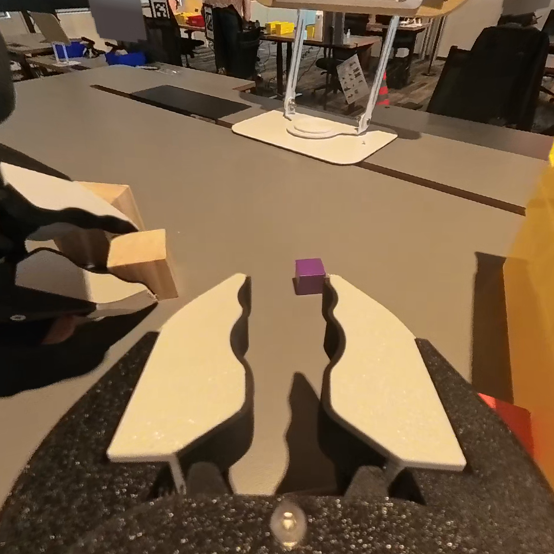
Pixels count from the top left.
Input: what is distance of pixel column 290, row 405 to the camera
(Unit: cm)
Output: 18.3
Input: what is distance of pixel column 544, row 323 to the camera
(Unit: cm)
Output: 16.4
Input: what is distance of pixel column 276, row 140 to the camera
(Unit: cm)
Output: 48.9
